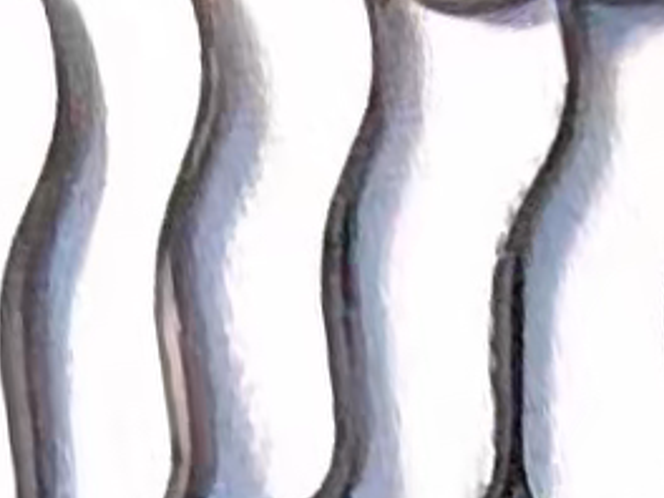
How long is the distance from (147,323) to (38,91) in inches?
4.18

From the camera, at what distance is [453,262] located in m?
0.621

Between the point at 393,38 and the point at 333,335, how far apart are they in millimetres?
145

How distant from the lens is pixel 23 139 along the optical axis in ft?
2.023

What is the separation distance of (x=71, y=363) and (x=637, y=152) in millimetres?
242

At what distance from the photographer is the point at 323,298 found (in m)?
0.602

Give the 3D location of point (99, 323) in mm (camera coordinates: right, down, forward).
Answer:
(-86, 28, 595)

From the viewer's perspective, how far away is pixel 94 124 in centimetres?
63.2

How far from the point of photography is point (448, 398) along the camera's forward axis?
59.9 cm

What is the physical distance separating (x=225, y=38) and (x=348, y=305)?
0.419 feet

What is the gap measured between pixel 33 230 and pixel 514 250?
184 millimetres

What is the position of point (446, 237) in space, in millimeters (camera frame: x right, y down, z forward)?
(44, -4, 627)

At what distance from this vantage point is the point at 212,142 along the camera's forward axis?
2.064ft

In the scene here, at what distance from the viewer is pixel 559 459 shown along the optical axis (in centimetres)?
60.7

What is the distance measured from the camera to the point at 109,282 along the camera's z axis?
0.601 meters

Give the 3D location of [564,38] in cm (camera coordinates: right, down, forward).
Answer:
(9.6, -8.6, 66.3)

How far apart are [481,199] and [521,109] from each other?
44 mm

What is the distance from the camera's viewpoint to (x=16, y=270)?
59.8 centimetres
